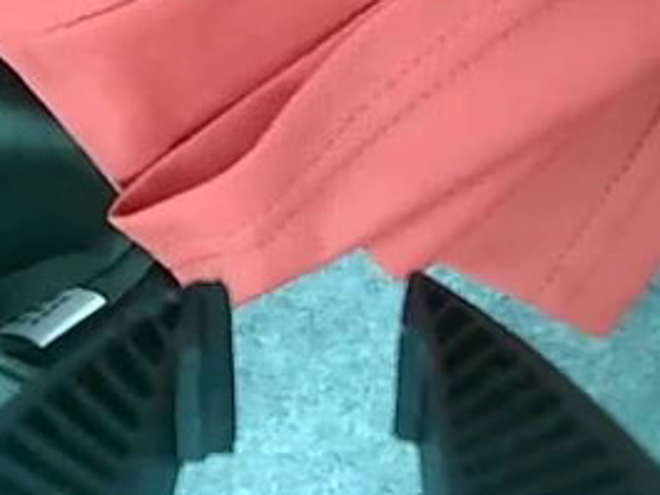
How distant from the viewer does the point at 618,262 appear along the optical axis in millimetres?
204

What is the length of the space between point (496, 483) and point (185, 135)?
0.273ft

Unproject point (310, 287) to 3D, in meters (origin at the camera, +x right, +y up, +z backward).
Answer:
(-0.004, -0.008, -0.219)

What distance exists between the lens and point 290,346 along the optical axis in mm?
224

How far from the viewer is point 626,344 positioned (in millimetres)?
231

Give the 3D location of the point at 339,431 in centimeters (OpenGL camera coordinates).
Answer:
(0.2, -3.7, -23.4)

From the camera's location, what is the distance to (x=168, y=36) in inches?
6.17

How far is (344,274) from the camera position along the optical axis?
21.8 cm

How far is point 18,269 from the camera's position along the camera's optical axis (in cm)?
18.7

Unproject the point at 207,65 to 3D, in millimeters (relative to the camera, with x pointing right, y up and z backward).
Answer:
(-18, 26, -162)

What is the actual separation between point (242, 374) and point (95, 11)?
0.094m

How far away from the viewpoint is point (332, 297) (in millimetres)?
220

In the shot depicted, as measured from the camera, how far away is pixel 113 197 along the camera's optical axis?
195 mm

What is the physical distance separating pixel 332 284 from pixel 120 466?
118 mm

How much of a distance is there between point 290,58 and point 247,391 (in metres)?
0.085

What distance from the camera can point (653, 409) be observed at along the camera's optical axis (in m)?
0.240
